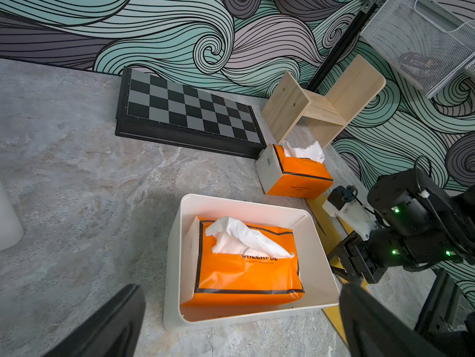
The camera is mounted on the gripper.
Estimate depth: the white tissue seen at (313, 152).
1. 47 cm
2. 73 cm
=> 1. 47 cm
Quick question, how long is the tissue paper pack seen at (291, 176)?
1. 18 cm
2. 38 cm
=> 1. 18 cm
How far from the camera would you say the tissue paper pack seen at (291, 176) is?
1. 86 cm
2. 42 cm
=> 2. 42 cm
